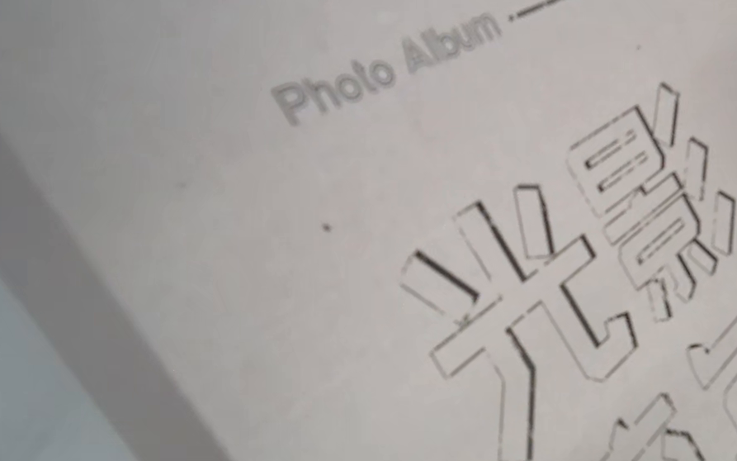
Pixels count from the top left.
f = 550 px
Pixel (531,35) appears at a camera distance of 9.4 cm.
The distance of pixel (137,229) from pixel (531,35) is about 6.4 cm.
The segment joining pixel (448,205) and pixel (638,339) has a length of 3.7 cm.
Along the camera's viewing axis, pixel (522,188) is 8.4 cm out.
